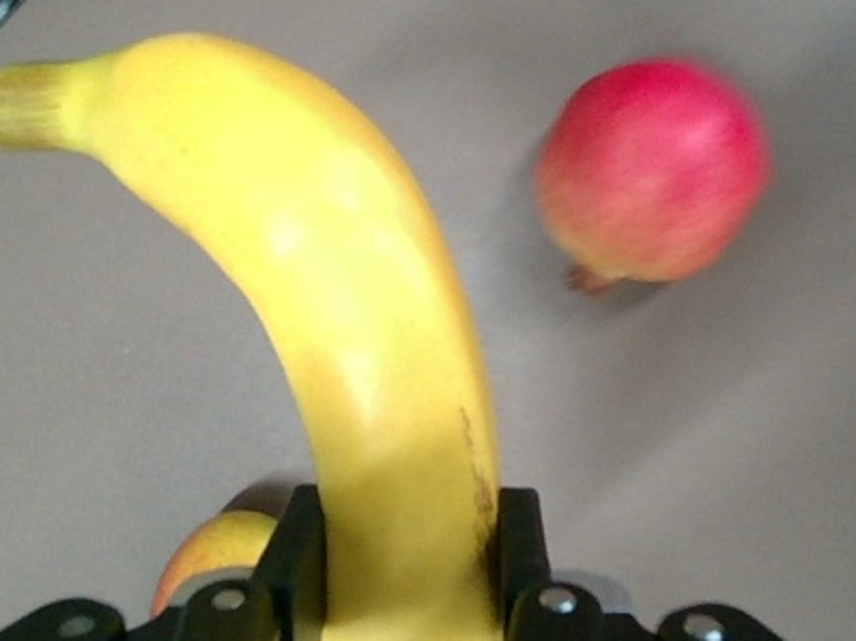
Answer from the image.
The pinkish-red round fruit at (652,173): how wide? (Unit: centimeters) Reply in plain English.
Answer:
The true width of the pinkish-red round fruit at (652,173) is 7.6 cm.
